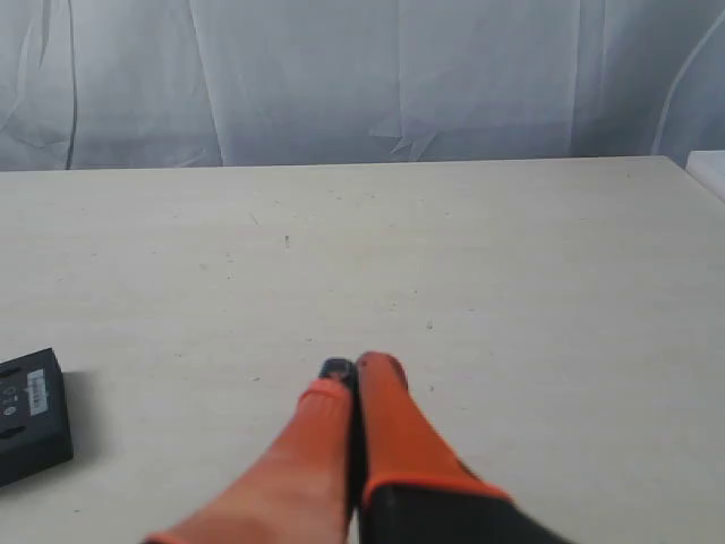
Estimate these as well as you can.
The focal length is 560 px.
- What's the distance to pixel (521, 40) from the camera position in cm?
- ~67.2cm
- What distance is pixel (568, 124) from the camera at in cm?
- ~72.8cm
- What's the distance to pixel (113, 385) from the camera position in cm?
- ~37.3cm
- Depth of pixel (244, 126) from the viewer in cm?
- ~73.9cm
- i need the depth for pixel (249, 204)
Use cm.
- ~59.7cm
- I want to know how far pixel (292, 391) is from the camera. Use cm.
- ~36.2cm
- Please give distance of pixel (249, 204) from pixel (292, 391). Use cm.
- ~28.4cm
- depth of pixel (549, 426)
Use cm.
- ~33.6cm
